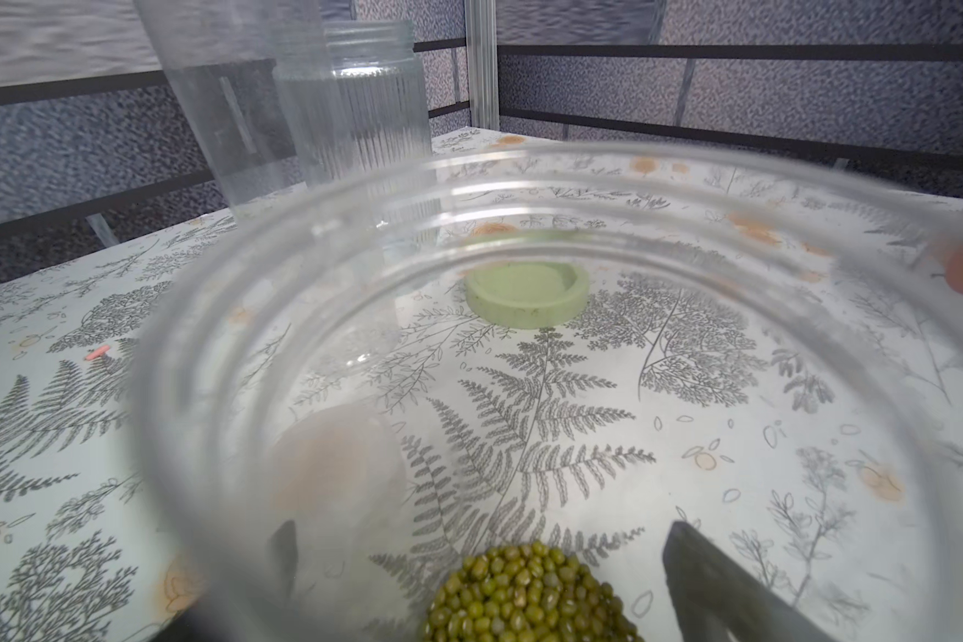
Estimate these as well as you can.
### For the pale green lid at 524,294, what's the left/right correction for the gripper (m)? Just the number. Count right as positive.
0.028

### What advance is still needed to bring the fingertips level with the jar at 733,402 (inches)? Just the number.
3.0

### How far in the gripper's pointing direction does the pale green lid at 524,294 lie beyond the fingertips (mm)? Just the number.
154

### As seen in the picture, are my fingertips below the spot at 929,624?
no

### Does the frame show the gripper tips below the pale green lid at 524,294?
yes

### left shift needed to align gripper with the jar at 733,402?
no

